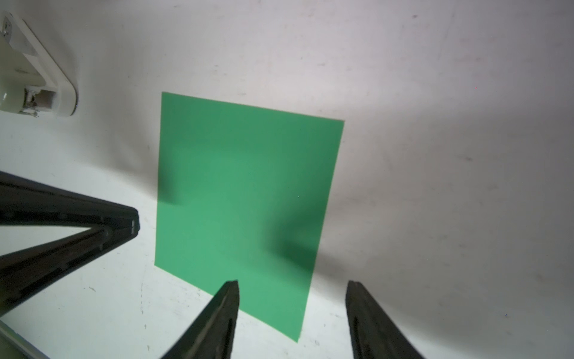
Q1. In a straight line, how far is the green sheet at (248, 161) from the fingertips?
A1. 2.6 inches

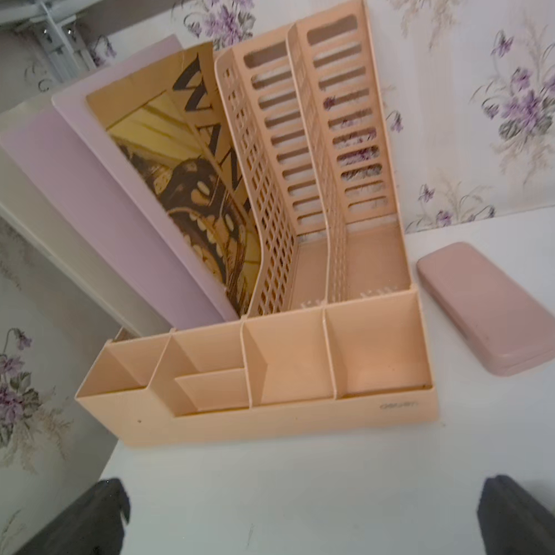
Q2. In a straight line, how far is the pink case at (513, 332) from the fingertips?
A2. 11.8 inches

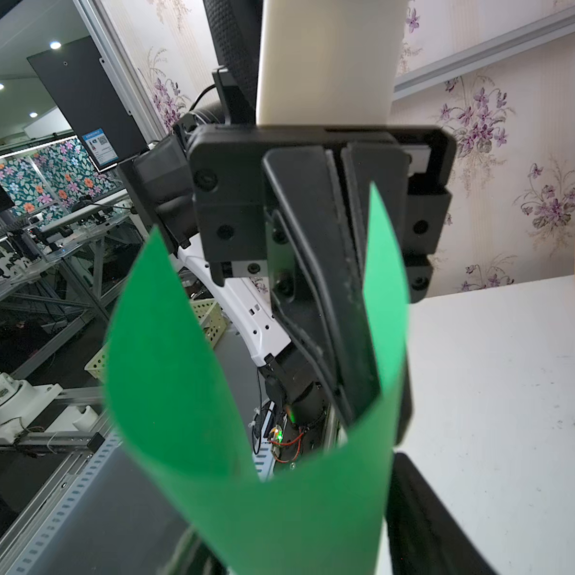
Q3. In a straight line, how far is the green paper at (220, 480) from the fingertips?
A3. 2.4 inches

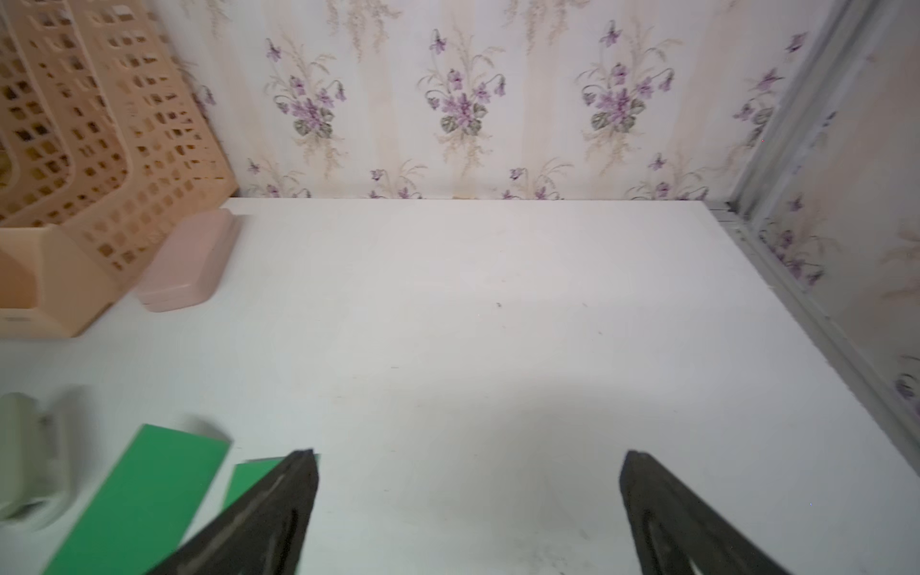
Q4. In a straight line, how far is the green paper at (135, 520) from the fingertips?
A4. 11.1 inches

